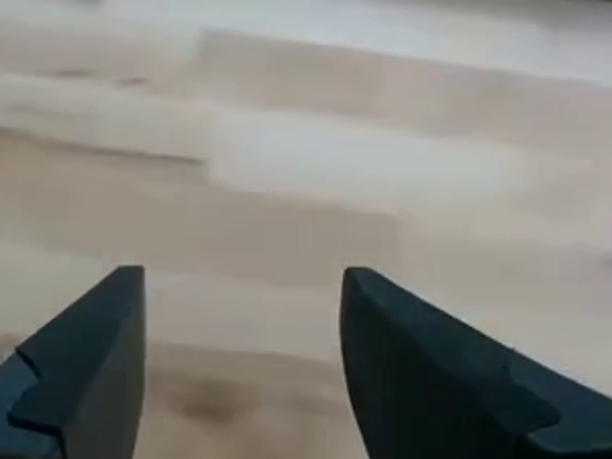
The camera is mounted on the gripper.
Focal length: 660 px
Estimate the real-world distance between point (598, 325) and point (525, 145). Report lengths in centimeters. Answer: 9 cm
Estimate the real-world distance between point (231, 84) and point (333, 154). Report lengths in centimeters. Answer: 6 cm
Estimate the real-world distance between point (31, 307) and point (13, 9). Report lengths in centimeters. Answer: 16 cm
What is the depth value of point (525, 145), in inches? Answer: 14 in
